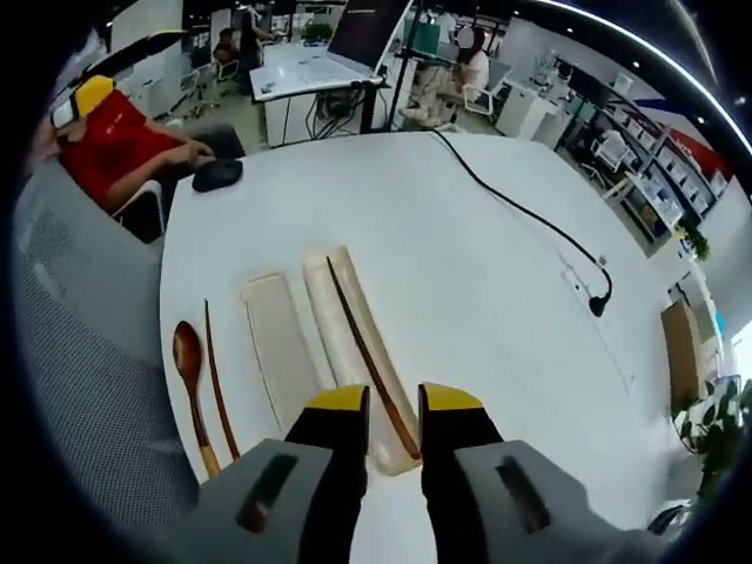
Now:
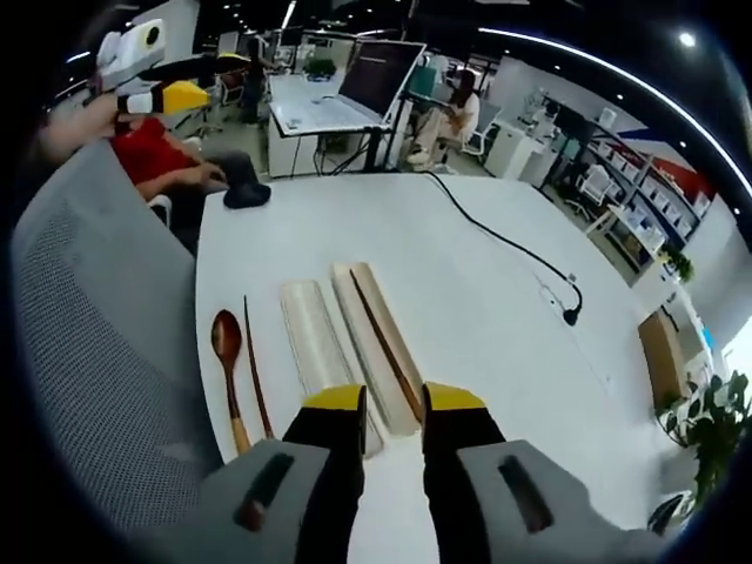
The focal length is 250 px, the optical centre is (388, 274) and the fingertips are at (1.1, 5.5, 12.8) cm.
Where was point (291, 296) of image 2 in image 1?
[256, 295]
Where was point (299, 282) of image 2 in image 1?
[265, 276]
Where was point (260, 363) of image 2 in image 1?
[223, 378]
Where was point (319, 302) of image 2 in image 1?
[287, 300]
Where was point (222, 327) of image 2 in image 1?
[182, 341]
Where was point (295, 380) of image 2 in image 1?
[261, 396]
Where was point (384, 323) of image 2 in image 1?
[364, 322]
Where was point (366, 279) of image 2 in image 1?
[344, 267]
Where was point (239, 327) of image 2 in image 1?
[198, 340]
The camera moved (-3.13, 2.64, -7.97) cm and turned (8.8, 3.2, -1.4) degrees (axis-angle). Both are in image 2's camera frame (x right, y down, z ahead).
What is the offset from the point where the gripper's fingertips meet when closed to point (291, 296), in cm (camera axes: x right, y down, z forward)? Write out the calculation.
Match in image 1: (256, 295)
Lens distortion: too large to triangulate
Estimated depth ≈ 31.3 cm
Right of the camera ≈ -12.9 cm
Down from the camera ≈ 2.9 cm
Offset = (right, down, depth) − fingertips = (-12.9, 2.9, 31.3) − (1.1, 5.5, 12.8) = (-14.0, -2.6, 18.5) cm
Would closing now pinch that exact spot? no
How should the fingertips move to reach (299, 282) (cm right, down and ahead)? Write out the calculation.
Match in image 1: (265, 276)
Lens distortion: too large to triangulate
Estimated depth ≈ 33.2 cm
Right of the camera ≈ -12.5 cm
Down from the camera ≈ 1.1 cm
Offset = (right, down, depth) − fingertips = (-12.5, 1.1, 33.2) − (1.1, 5.5, 12.8) = (-13.6, -4.4, 20.4) cm
Would closing now pinch that exact spot? no
